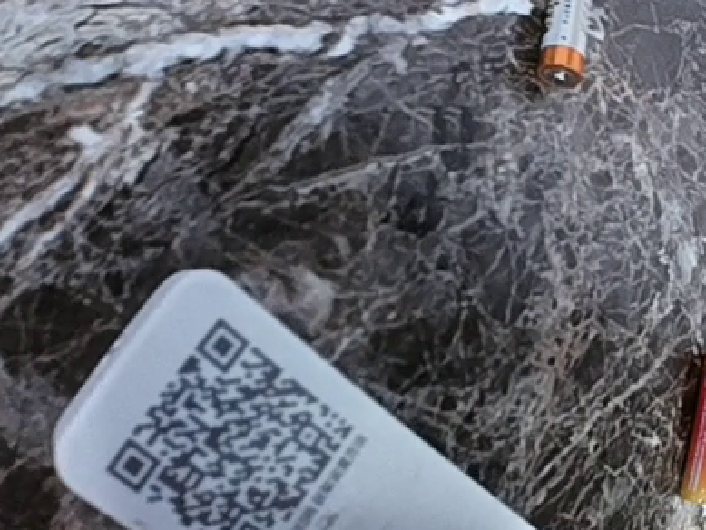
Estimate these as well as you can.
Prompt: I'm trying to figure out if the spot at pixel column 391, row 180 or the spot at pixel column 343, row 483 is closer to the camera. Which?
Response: the spot at pixel column 343, row 483

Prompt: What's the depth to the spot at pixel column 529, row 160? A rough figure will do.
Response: around 13 centimeters

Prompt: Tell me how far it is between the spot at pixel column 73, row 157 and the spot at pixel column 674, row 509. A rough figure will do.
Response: around 17 centimeters

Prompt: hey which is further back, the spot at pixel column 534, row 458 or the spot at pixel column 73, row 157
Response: the spot at pixel column 534, row 458

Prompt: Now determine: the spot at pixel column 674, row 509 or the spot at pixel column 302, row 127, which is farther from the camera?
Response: the spot at pixel column 674, row 509

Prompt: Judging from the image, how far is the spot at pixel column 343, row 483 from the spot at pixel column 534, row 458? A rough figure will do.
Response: around 6 centimeters

